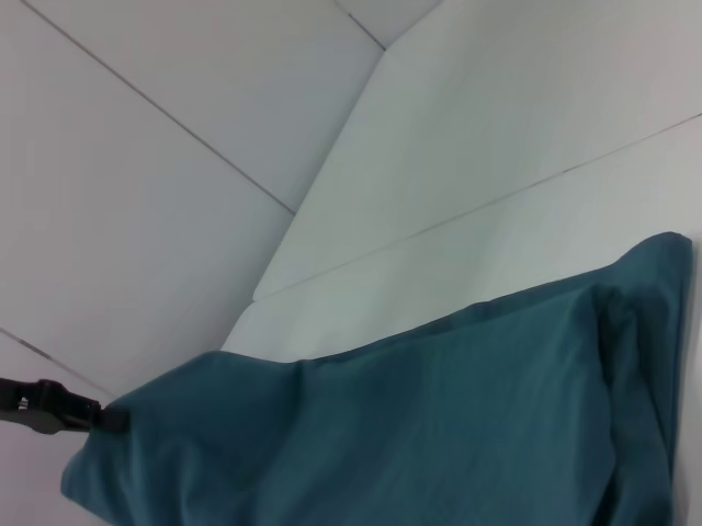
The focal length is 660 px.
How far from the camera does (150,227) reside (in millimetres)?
1006

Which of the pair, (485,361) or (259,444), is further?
(259,444)

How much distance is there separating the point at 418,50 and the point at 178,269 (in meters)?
0.527

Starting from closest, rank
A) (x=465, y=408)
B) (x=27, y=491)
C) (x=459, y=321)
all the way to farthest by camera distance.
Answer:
(x=465, y=408) < (x=459, y=321) < (x=27, y=491)

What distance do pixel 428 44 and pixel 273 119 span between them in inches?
11.32

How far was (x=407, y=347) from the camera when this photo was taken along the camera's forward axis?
1.728ft

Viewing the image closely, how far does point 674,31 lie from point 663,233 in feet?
0.738

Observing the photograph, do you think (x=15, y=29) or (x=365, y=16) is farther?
(x=365, y=16)

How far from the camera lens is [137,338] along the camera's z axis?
974mm

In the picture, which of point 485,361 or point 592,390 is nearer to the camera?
point 592,390

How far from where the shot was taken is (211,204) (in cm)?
106.3

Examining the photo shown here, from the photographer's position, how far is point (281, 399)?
0.605m

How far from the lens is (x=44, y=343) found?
35.89 inches

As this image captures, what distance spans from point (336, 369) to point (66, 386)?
19.89 inches

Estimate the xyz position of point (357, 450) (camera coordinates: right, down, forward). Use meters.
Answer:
(0.000, 0.137, 0.495)

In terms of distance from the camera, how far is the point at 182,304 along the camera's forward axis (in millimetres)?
1015

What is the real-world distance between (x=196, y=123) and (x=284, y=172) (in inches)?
6.51

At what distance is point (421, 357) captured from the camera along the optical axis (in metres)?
0.512

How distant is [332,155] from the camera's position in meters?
1.139

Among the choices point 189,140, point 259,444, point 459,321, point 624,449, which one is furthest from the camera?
point 189,140

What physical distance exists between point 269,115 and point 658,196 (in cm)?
83.0

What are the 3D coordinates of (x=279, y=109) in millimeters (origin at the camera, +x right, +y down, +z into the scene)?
(-136, -273, 1155)

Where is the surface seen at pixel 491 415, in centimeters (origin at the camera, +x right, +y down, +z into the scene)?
(8.2, 9.2, 40.9)
